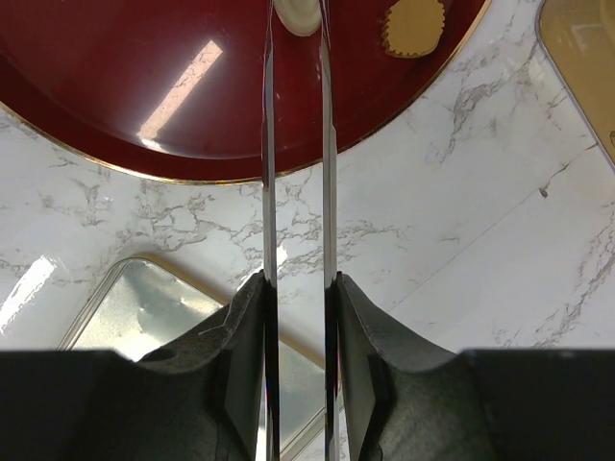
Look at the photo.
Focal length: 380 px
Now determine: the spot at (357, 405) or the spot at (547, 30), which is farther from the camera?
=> spot at (547, 30)
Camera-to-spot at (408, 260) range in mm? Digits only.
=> 245
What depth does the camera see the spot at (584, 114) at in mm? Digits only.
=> 216
